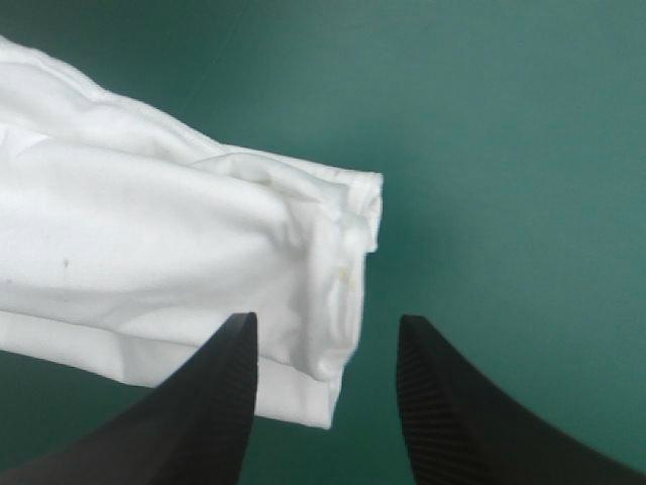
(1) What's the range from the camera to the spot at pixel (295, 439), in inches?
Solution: Estimated at 9.6 inches.
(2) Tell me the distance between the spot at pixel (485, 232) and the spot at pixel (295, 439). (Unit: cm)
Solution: Somewhere around 13.4 centimeters.
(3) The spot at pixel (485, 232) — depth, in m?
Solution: It's about 0.226 meters away.
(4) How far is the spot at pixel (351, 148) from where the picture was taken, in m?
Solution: It's roughly 0.224 meters from the lens.
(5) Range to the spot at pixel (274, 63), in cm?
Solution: 22.2 centimeters, roughly.
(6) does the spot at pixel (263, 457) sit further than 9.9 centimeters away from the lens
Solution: Yes
